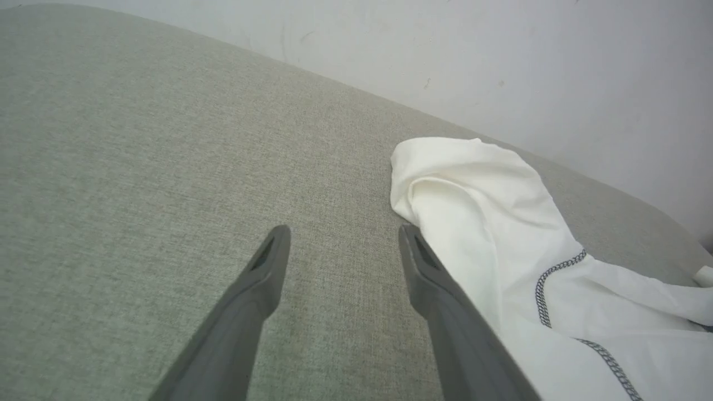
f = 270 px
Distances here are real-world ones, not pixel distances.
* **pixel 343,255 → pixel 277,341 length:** 5.8 centimetres
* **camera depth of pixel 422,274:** 8.1 centimetres
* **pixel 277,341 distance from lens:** 12.3 centimetres
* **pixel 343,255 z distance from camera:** 16.1 centimetres
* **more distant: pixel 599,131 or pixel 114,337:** pixel 599,131
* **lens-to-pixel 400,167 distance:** 18.4 centimetres
